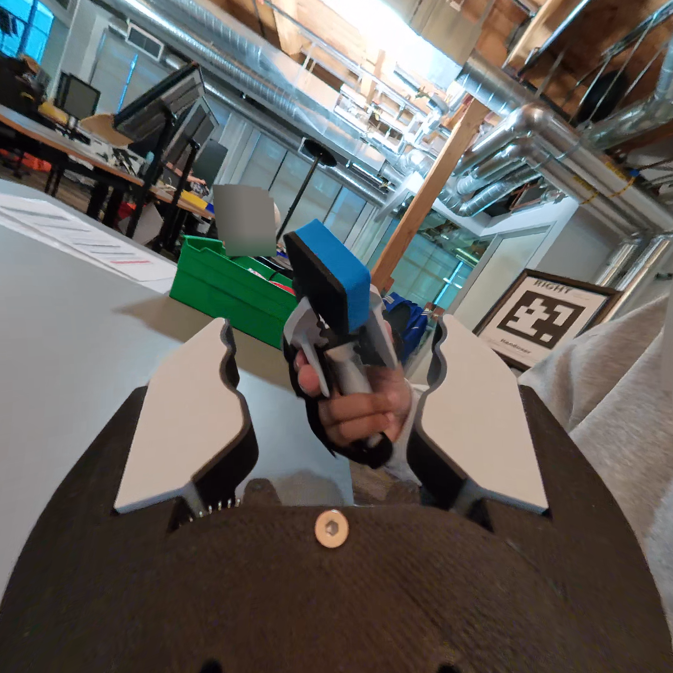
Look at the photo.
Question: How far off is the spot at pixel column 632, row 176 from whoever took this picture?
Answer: about 2.08 m

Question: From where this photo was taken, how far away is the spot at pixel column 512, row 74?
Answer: about 2.41 m

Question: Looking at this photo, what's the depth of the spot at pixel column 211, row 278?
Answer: about 0.46 m

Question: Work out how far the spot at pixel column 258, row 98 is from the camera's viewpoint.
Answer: about 4.77 m

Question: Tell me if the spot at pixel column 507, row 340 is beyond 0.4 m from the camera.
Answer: yes

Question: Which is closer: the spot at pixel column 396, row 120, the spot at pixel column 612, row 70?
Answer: the spot at pixel column 612, row 70

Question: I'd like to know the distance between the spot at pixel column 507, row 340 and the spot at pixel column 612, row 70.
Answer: about 3.14 m

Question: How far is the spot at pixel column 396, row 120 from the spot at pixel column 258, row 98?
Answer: about 2.54 m

